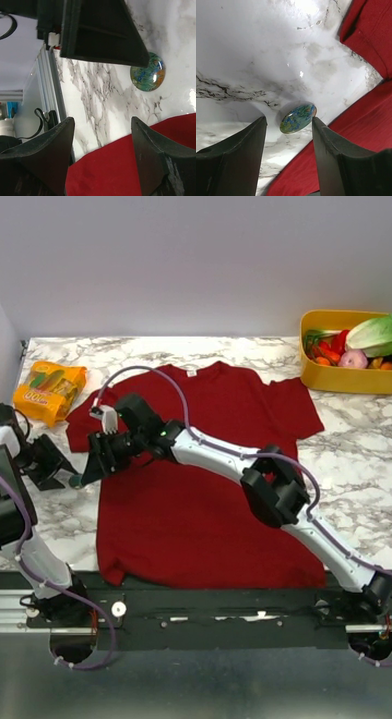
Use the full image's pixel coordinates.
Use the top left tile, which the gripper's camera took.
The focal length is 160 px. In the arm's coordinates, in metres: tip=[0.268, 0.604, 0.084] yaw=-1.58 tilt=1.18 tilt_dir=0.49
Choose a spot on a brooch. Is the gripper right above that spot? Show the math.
Brooch: pixel (148, 77)
Going straight down, the gripper lands at: (141, 117)
Gap right in the picture ≈ 0.016 m
Gap up in the picture ≈ 0.045 m
Picture right, in the arm's axes = (cos(yaw), sin(yaw)) = (cos(-1.58), sin(-1.58)) = (-0.009, -1.000)
Picture up, in the arm's axes = (-sin(yaw), cos(yaw)) = (1.000, -0.009)
Move = gap right · picture right + gap up · picture up = 0.016 · (-0.009, -1.000) + 0.045 · (1.000, -0.009) = (0.045, -0.016) m
Goal = tip + move = (0.268, 0.604) + (0.045, -0.016) = (0.313, 0.588) m
Distance to move = √(0.045² + (-0.016)²) = 0.048 m
Lined up (within 0.02 m)? 0.048 ≥ 0.02, so no
